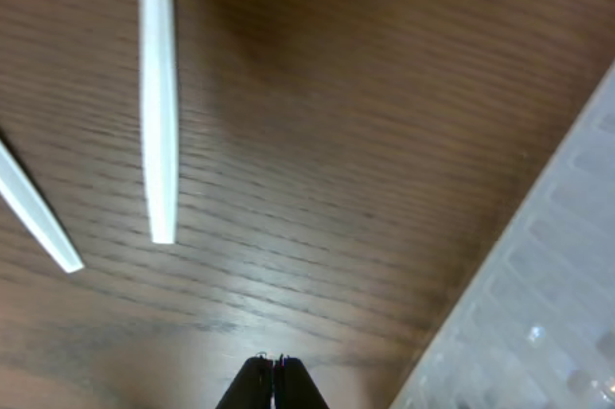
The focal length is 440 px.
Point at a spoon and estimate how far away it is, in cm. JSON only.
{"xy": [12, 179], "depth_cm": 15.7}
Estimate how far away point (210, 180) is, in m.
0.161
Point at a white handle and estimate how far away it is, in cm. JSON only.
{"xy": [159, 92], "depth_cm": 14.7}
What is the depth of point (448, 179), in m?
0.164
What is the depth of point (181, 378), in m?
0.199
